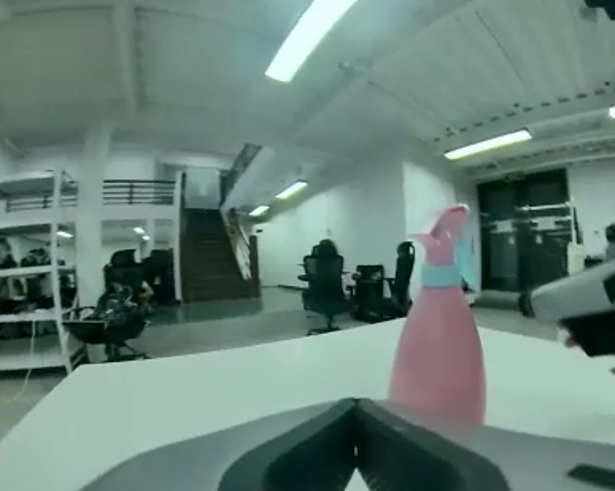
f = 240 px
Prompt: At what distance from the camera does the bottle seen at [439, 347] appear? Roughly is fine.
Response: 13 cm

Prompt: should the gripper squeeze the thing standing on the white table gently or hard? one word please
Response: gently

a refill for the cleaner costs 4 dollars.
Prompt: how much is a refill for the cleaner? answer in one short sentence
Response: a refill costs 4 dollars.

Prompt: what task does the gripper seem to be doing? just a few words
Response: reaching toward a spray bottle

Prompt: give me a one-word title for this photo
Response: workshop

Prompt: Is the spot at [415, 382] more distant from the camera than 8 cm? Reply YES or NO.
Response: YES

